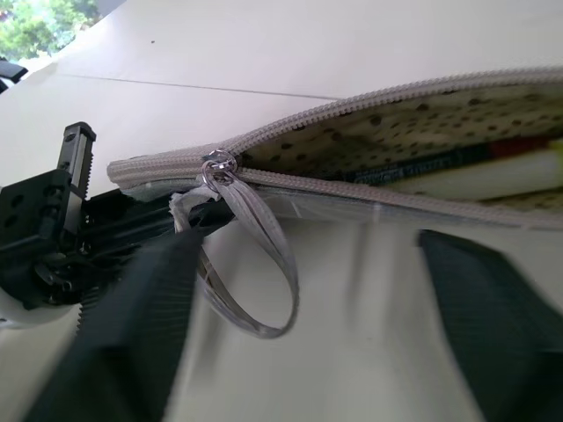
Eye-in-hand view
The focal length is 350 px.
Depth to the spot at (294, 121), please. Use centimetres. 11.5 cm
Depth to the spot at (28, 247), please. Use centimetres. 13.4 cm
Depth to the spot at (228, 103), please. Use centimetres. 32.1 cm
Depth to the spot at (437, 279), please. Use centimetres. 8.9 cm
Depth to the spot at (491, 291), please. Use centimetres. 6.8 cm
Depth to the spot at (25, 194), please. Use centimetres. 14.8 cm
